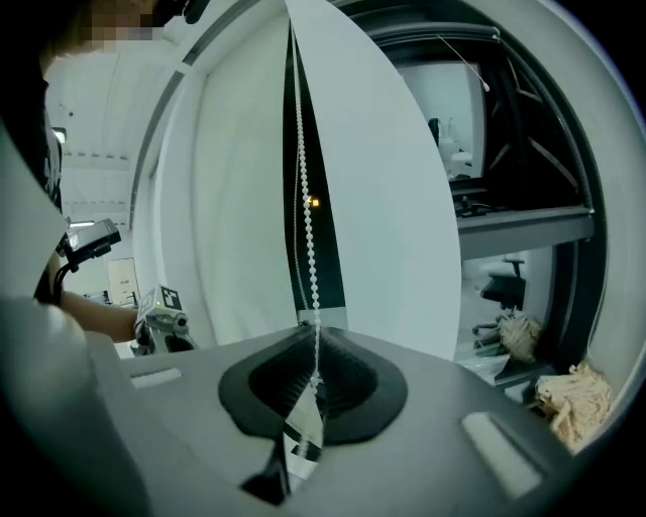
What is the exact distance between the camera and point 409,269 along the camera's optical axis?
4.37 inches

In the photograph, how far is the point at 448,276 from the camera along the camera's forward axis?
101mm

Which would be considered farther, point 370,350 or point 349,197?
point 349,197

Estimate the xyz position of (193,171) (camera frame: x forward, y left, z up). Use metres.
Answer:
(0.562, 0.642, 0.410)

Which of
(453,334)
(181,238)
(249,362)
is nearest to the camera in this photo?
(249,362)

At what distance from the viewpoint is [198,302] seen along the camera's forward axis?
1.825ft

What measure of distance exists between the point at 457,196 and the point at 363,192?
99.2 centimetres

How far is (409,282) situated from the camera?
112 millimetres

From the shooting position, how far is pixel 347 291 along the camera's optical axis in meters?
0.13

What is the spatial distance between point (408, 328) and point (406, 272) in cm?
5.1

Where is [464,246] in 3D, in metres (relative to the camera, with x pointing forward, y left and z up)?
(0.279, -0.331, 0.016)

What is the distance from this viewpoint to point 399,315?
0.12 meters

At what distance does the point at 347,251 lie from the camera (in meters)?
0.13

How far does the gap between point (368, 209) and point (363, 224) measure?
13 millimetres

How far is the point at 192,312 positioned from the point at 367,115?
831mm

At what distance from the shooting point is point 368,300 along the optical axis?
0.406 feet

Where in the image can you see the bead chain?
(305, 183)

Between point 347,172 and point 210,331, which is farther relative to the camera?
point 210,331
